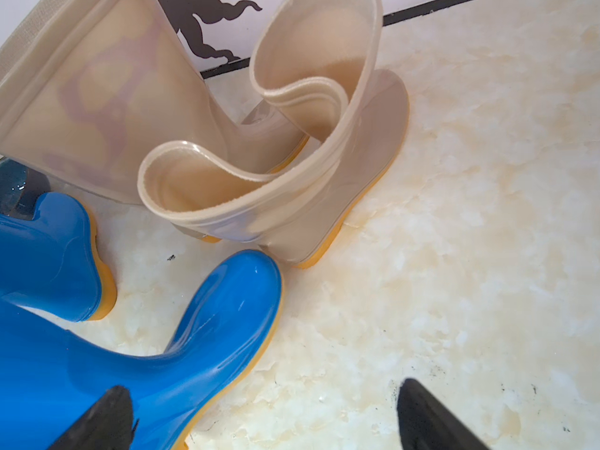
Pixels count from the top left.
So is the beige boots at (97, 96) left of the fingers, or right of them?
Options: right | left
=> left
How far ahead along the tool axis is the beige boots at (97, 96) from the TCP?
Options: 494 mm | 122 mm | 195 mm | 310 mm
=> 195 mm
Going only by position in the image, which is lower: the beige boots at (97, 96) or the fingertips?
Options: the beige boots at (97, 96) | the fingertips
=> the fingertips
